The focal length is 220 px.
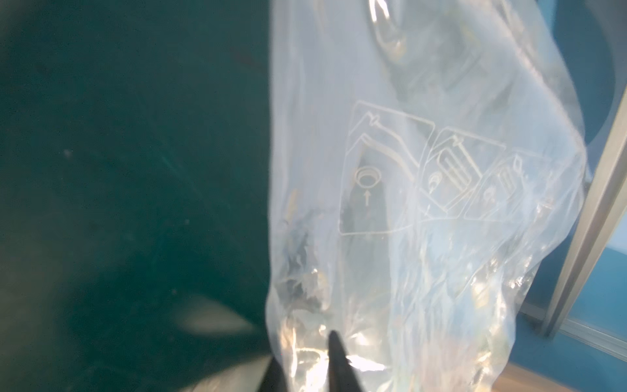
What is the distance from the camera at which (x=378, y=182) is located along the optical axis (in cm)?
10.0

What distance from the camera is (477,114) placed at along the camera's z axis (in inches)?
4.37

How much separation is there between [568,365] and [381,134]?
0.831m

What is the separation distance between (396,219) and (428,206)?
0.073 feet

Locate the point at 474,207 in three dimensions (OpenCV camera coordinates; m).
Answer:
(0.103, 0.006, 0.138)

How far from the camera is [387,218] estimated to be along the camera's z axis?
11.2 cm

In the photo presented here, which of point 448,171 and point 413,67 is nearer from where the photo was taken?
point 413,67

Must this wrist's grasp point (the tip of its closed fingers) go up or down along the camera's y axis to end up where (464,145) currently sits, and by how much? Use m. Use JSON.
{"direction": "up", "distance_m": 0.076}

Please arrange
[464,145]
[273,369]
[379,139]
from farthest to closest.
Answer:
[464,145] > [379,139] > [273,369]

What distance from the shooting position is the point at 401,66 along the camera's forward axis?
82 mm

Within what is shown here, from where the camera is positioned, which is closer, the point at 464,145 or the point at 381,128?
the point at 381,128

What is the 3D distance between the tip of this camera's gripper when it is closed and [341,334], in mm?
38

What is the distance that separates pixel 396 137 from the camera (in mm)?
94

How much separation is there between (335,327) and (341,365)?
0.049 metres

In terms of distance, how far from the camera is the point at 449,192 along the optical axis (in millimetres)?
124

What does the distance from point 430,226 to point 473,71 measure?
7.5 cm

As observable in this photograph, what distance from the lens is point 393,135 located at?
0.093 m

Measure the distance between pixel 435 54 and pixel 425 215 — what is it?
0.242 feet

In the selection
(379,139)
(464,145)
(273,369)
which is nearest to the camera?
(273,369)

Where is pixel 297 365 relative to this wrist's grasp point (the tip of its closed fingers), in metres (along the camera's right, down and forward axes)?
(-0.006, 0.020, 0.004)

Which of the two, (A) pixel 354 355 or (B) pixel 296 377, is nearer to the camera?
(B) pixel 296 377

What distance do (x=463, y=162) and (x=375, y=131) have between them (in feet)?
0.213

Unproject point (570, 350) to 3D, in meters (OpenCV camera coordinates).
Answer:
(0.632, 0.347, 0.531)

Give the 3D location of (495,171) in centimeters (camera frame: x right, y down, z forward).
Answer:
(11.1, -1.5, 13.2)

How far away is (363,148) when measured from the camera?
90mm

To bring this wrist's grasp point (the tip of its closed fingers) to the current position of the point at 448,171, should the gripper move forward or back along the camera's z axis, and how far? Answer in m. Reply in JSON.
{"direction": "forward", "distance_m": 0.022}

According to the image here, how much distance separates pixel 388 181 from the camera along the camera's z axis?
10.2 centimetres
